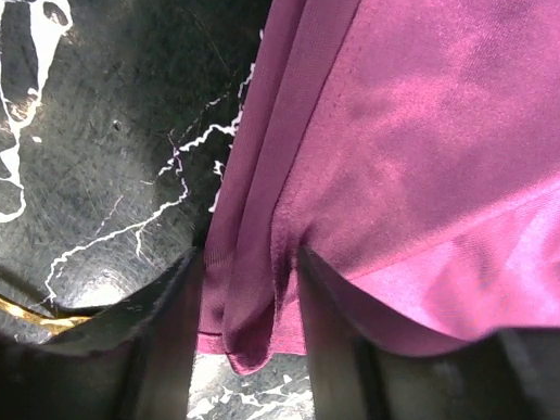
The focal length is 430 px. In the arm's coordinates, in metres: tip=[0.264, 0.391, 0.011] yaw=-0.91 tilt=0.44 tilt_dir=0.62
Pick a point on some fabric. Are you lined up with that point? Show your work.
Fabric: pixel (416, 142)
Going straight down, the gripper lands at: (247, 257)
Error right in the picture ≈ 0.053 m
Error up in the picture ≈ 0.040 m
Picture right, in the arm's axes = (cos(yaw), sin(yaw)) = (cos(-0.91), sin(-0.91)) = (0.614, -0.790)
Picture up, in the arm's axes = (-sin(yaw), cos(yaw)) = (0.790, 0.614)
Move = error right × picture right + error up × picture up = 0.053 × (0.614, -0.790) + 0.040 × (0.790, 0.614) = (0.064, -0.017) m
Target = tip + move = (0.264, 0.391) + (0.064, -0.017) = (0.328, 0.374) m
Distance to move = √(0.064² + (-0.017)²) = 0.066 m
Lined up (within 0.02 m)? 0.066 ≥ 0.02, so no
